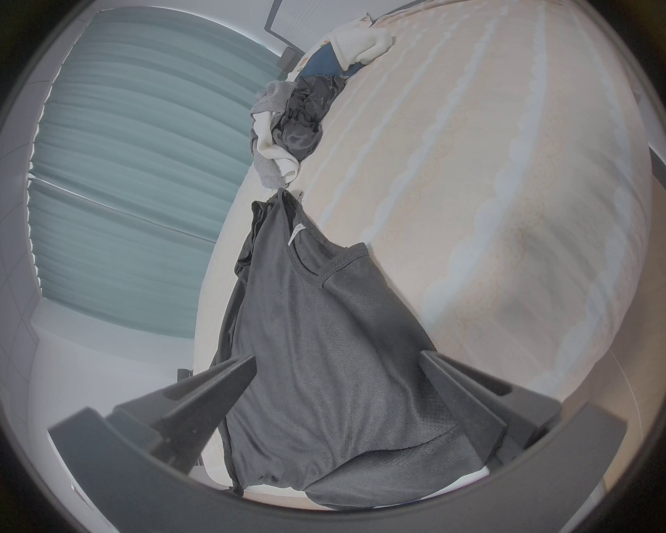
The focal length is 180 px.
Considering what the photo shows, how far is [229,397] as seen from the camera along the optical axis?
0.063 meters

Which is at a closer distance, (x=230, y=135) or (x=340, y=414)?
(x=340, y=414)

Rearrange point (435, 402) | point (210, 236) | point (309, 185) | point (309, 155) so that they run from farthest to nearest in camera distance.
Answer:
point (210, 236)
point (309, 155)
point (309, 185)
point (435, 402)

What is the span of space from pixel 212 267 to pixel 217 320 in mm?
595

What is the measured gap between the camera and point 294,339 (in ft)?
0.598

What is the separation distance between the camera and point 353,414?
0.352ft

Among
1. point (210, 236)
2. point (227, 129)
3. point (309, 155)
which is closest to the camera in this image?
point (309, 155)

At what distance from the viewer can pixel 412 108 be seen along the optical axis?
14.6 cm

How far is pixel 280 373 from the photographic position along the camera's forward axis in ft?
0.602

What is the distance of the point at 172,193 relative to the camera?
3.713 ft

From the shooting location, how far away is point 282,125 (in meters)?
0.283

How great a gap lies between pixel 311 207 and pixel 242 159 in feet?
4.894

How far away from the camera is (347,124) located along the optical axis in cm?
23.6

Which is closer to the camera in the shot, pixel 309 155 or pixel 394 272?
pixel 394 272

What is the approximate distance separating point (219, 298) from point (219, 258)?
1.102ft

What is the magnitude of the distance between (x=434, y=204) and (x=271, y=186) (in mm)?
345

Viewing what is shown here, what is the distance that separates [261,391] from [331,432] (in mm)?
137

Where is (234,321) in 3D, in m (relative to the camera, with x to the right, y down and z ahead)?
(-0.202, 0.112, 0.334)

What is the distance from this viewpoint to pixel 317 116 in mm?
321

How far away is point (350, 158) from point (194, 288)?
7.309 feet

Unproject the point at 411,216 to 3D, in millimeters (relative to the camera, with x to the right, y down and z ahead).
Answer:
(59, -38, 125)

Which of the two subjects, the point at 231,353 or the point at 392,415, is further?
the point at 231,353

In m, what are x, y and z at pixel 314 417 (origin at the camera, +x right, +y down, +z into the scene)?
(-0.016, 0.133, 0.130)
